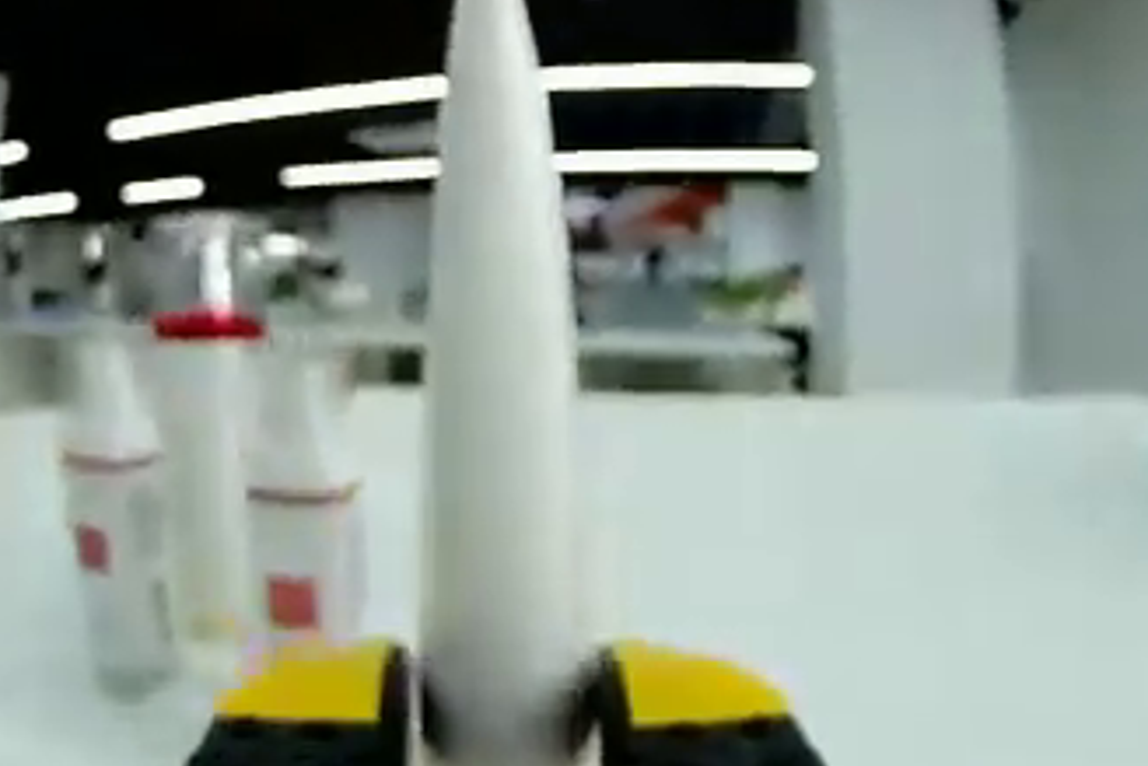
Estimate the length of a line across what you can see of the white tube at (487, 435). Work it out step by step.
Real size ~ 1.9 cm
Endpoints: (425, 435), (575, 435)
Size in the image = 575 - 425 = 150 px
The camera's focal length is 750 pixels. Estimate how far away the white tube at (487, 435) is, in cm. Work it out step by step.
Depth = focal length * real size / size in the image = 750 * 1.9 / 150 = 9.5 cm
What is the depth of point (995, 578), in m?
0.296
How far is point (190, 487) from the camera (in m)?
0.254
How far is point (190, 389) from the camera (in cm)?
25.0
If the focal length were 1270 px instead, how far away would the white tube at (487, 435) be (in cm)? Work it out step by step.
Depth = focal length * real size / size in the image = 1270 * 1.9 / 150 = 16.1 cm
